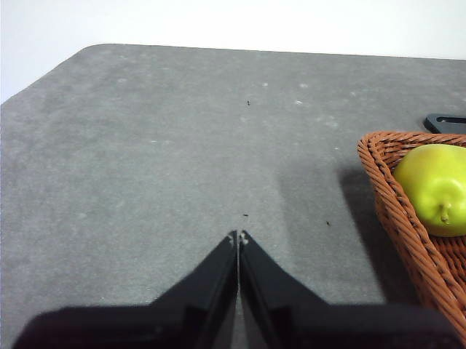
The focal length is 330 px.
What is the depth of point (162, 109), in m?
0.47
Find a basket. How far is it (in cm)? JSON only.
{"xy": [434, 261], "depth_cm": 18.3}
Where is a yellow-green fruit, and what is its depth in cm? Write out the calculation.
Pixel: (431, 172)
Edge pixels: (429, 145), (429, 233)
Apparent size = 233 - 145 = 88 px
Physical size ≈ 6.7 cm
Depth = focal length * physical size / apparent size = 330 * 6.7 / 88 = 25.1 cm
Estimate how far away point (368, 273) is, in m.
0.25
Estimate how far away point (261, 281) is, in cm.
9.0
